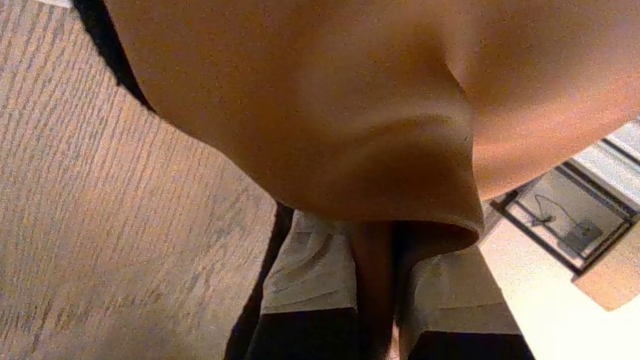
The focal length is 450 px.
Find the distance between the spot at pixel 565,247 and the camera. No need to be exact. Write numbers in words.
=> eight feet
Nearer to camera: the spot at pixel 196,266, or the spot at pixel 605,350?
=> the spot at pixel 196,266
Depth reading at the spot at pixel 604,352? No need to be exact. Write numbers in words.
=> eight feet
What's the range from the camera to the spot at pixel 529,274? No need to be exact. Write numbers in words.
=> eight feet
In the actual world, the spot at pixel 565,247 is how far from the spot at pixel 605,350? No need to be exact. Write numbers in words.
=> two feet
Out of the spot at pixel 200,259 and the spot at pixel 20,202, which one is the farther away?
=> the spot at pixel 200,259
Kindly provide the distance between the spot at pixel 604,352 and the spot at pixel 200,259. No need to be exact. Write numbers in words.
=> nine feet
